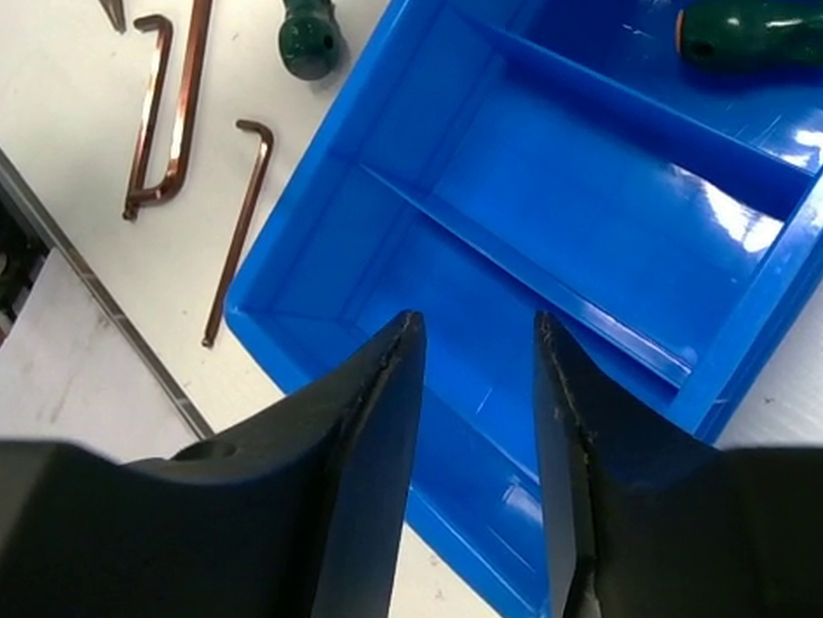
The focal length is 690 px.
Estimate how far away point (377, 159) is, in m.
0.318
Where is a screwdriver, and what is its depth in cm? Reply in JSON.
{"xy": [727, 32], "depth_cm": 26.9}
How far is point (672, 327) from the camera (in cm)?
29.1
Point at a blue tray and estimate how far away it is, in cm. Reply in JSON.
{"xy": [518, 154], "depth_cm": 34.2}
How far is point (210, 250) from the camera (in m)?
0.444
